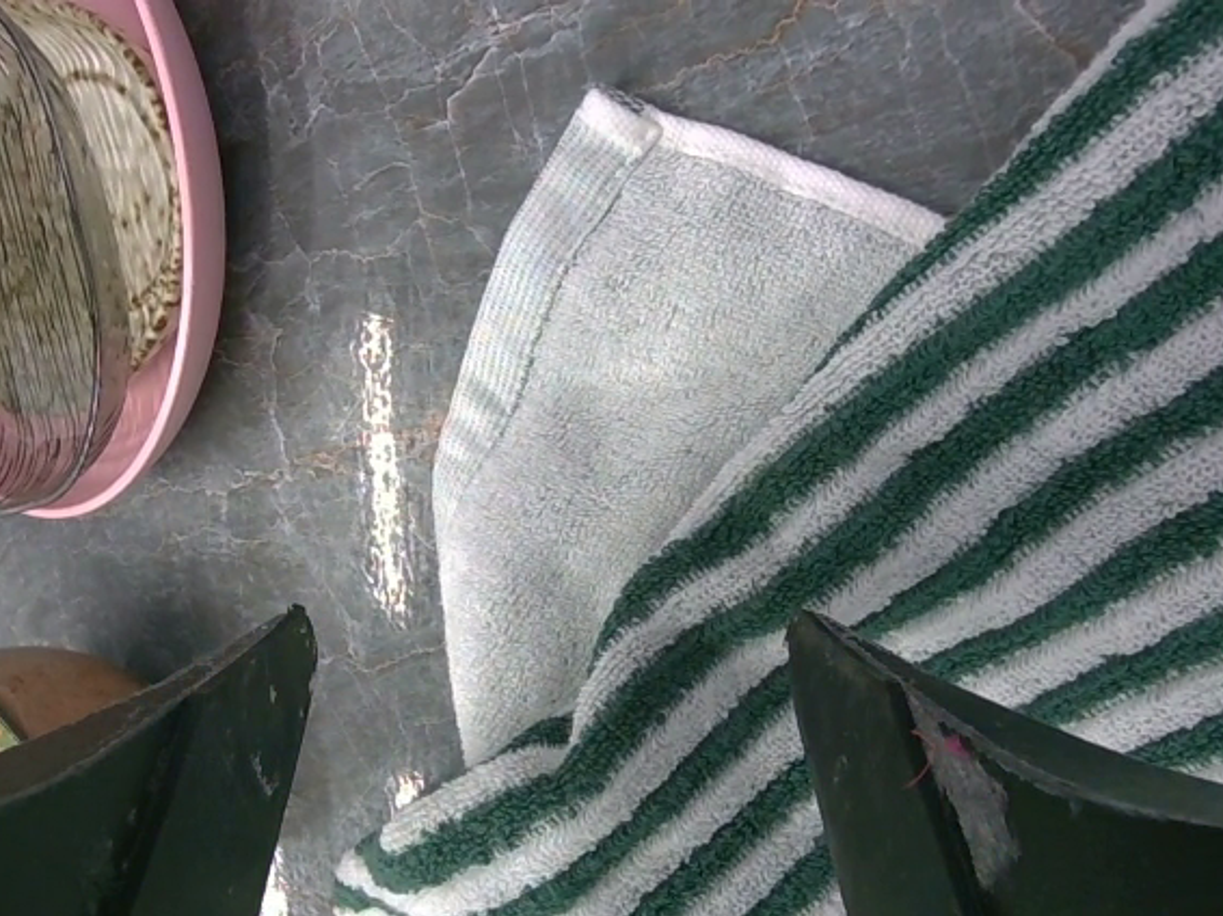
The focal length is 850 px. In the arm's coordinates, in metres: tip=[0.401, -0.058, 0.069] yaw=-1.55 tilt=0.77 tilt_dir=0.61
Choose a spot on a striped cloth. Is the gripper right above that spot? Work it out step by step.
Striped cloth: pixel (1003, 485)
Spot straight below the gripper: (603, 601)
Offset right in the image: about 0.068 m
Offset up in the image: about 0.027 m
Image right, in the arm's axes = (cos(yaw), sin(yaw)) = (cos(-1.55), sin(-1.55)) = (0.021, -1.000)
Image up, in the arm's axes = (-sin(yaw), cos(yaw)) = (1.000, 0.021)
Move = offset right * image right + offset up * image up = 0.068 * (0.021, -1.000) + 0.027 * (1.000, 0.021) = (0.028, -0.067) m
Target = tip + move = (0.401, -0.058) + (0.028, -0.067) = (0.429, -0.125) m
Length of the move = sqrt(0.028^2 + (-0.067)^2) = 0.073 m
Lined up (within 0.02 m)? 0.073 >= 0.02, so no
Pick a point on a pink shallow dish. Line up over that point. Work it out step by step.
Pink shallow dish: pixel (163, 389)
Spot straight below the gripper: (603, 601)
Offset right in the image: about -0.152 m
Offset up in the image: about 0.034 m
Image right, in the arm's axes = (cos(yaw), sin(yaw)) = (cos(-1.55), sin(-1.55)) = (0.021, -1.000)
Image up, in the arm's axes = (-sin(yaw), cos(yaw)) = (1.000, 0.021)
Move = offset right * image right + offset up * image up = -0.152 * (0.021, -1.000) + 0.034 * (1.000, 0.021) = (0.031, 0.153) m
Target = tip + move = (0.401, -0.058) + (0.031, 0.153) = (0.432, 0.095) m
Length of the move = sqrt(0.031^2 + 0.153^2) = 0.156 m
Lined up before the move (within 0.02 m)? 0.156 >= 0.02, so no
